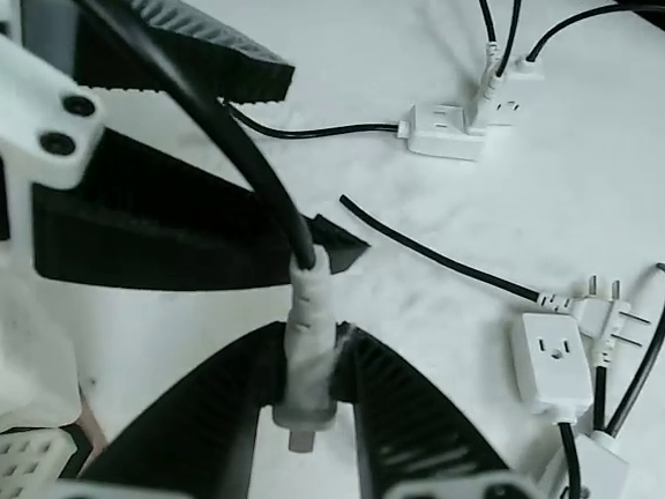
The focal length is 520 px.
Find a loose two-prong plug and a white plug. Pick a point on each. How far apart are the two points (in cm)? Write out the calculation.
Loose two-prong plug: pixel (606, 302), depth ≈ 26.9 cm
White plug: pixel (307, 295), depth ≈ 11.4 cm
Offset in the image plane ≈ 15.0 cm
Depth offset = 26.9 - 11.4 = 15.5 cm
Straight-line distance = √(offset in the image plane² + depth offset²) = √(15.0² + 15.5²) = 21.6 cm
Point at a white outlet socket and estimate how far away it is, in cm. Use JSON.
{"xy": [551, 359], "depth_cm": 25.4}
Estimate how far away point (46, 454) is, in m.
0.220
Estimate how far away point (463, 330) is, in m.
0.284
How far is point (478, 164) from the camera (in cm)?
34.8
